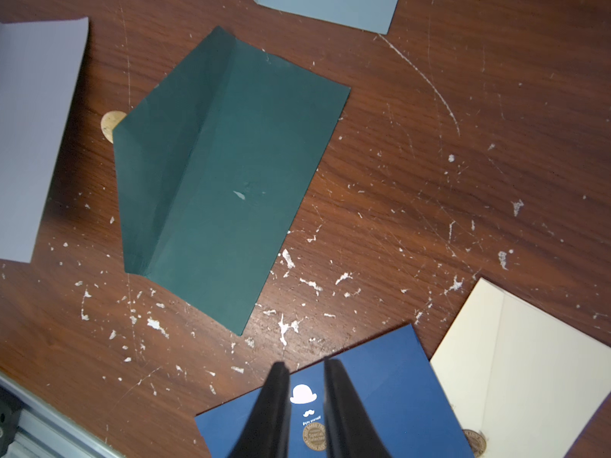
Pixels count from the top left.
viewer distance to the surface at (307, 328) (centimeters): 22.7
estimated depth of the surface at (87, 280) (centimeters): 25.6
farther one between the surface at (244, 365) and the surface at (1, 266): surface at (1, 266)
